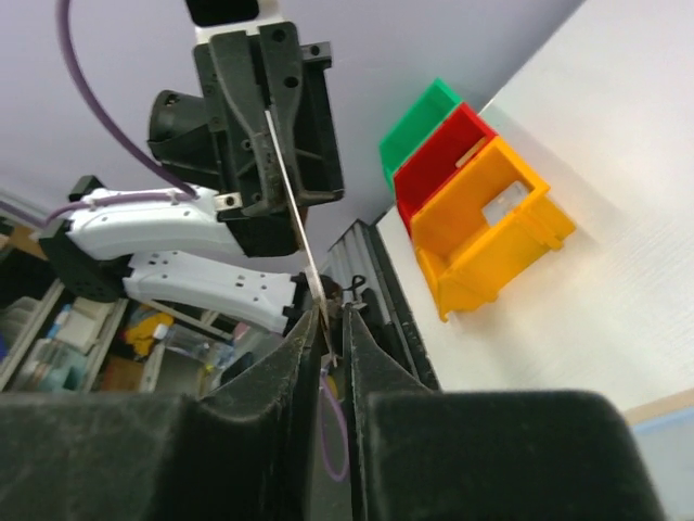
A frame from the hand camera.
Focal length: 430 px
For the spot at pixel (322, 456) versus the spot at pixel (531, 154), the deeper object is the spot at pixel (531, 154).
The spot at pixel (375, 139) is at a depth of 73.5cm.
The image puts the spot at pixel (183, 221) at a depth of 39.4cm.
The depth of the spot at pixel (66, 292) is 225.8cm.
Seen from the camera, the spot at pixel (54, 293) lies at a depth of 220.1cm.
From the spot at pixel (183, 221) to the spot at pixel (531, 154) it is 42.3cm.
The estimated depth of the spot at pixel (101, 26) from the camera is 57.0cm.
